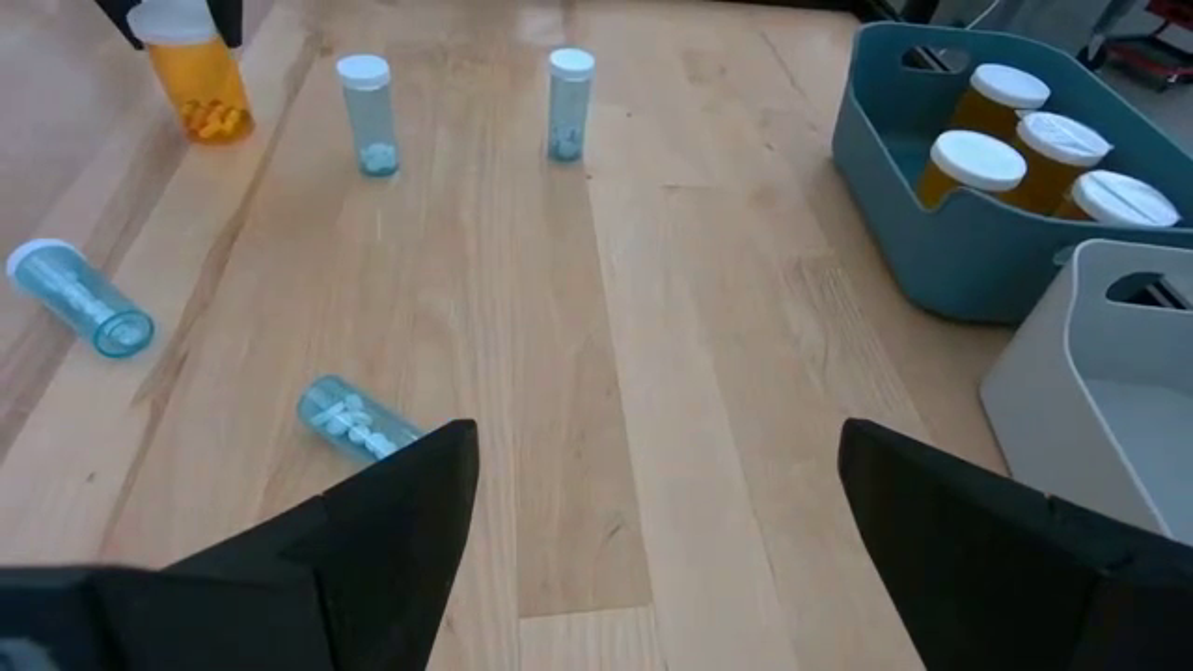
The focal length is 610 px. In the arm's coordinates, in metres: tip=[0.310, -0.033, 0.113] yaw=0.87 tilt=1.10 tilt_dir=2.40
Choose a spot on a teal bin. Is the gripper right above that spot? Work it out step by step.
Teal bin: pixel (975, 252)
Spot straight below the gripper: (595, 646)
Offset right in the picture ≈ 0.173 m
Offset up in the picture ≈ 0.161 m
Picture right, in the arm's axes = (cos(yaw), sin(yaw)) = (cos(0.87), sin(0.87)) = (0.645, 0.764)
Picture up, in the arm's axes = (-sin(yaw), cos(yaw)) = (-0.764, 0.645)
Move = offset right · picture right + offset up · picture up = 0.173 · (0.645, 0.764) + 0.161 · (-0.764, 0.645) = (-0.011, 0.236) m
New position = tip + move = (0.310, -0.033) + (-0.011, 0.236) = (0.299, 0.203) m
Distance to move = √((-0.011)² + 0.236²) = 0.236 m
Lined up (within 0.02 m)? 0.236 ≥ 0.02, so no
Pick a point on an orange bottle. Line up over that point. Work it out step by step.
Orange bottle: pixel (183, 66)
Spot straight below the gripper: (595, 646)
Offset right in the picture ≈ -0.231 m
Offset up in the picture ≈ 0.264 m
Picture right, in the arm's axes = (cos(yaw), sin(yaw)) = (cos(0.87), sin(0.87)) = (0.645, 0.764)
Picture up, in the arm's axes = (-sin(yaw), cos(yaw)) = (-0.764, 0.645)
Move = offset right · picture right + offset up · picture up = -0.231 · (0.645, 0.764) + 0.264 · (-0.764, 0.645) = (-0.351, -0.006) m
New position = tip + move = (0.310, -0.033) + (-0.351, -0.006) = (-0.041, -0.039) m
Distance to move = √((-0.351)² + (-0.006)²) = 0.351 m
Already lined up (within 0.02 m)? 0.351 ≥ 0.02, so no
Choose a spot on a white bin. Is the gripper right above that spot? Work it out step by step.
White bin: pixel (1074, 394)
Spot straight below the gripper: (595, 646)
Offset right in the picture ≈ 0.178 m
Offset up in the picture ≈ 0.079 m
Picture right, in the arm's axes = (cos(yaw), sin(yaw)) = (cos(0.87), sin(0.87)) = (0.645, 0.764)
Picture up, in the arm's axes = (-sin(yaw), cos(yaw)) = (-0.764, 0.645)
Move = offset right · picture right + offset up · picture up = 0.178 · (0.645, 0.764) + 0.079 · (-0.764, 0.645) = (0.054, 0.187) m
New position = tip + move = (0.310, -0.033) + (0.054, 0.187) = (0.364, 0.154) m
Distance to move = √(0.054² + 0.187²) = 0.195 m
Lined up (within 0.02 m)? 0.195 ≥ 0.02, so no
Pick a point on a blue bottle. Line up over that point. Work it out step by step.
Blue bottle: pixel (51, 273)
Spot straight below the gripper: (595, 646)
Offset right in the picture ≈ -0.234 m
Offset up in the picture ≈ 0.128 m
Picture right, in the arm's axes = (cos(yaw), sin(yaw)) = (cos(0.87), sin(0.87)) = (0.645, 0.764)
Picture up, in the arm's axes = (-sin(yaw), cos(yaw)) = (-0.764, 0.645)
Move = offset right · picture right + offset up · picture up = -0.234 · (0.645, 0.764) + 0.128 · (-0.764, 0.645) = (-0.249, -0.096) m
New position = tip + move = (0.310, -0.033) + (-0.249, -0.096) = (0.061, -0.129) m
Distance to move = √((-0.249)² + (-0.096)²) = 0.267 m
Already lined up (within 0.02 m)? 0.267 ≥ 0.02, so no
